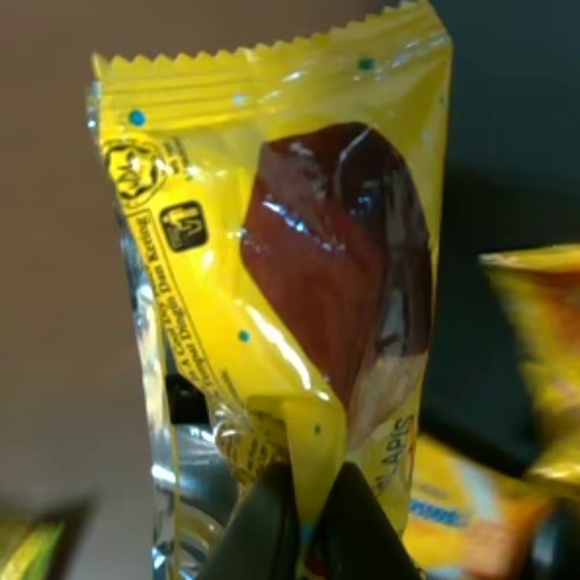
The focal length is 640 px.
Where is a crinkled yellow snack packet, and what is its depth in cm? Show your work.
Pixel: (274, 143)
Edges: (266, 47), (339, 467)
Size in pixels = √((339 − 266)² + (467 − 47)²) = 426 px
True size ≈ 5.8 cm
Distance from the camera = focal length × true size ÷ size in pixels = 640 × 5.8 ÷ 426 = 8.7 cm
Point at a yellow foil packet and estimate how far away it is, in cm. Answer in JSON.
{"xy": [479, 512], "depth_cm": 25.0}
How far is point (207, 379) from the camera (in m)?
0.088
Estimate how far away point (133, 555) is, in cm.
26.5
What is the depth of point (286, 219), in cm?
8.5
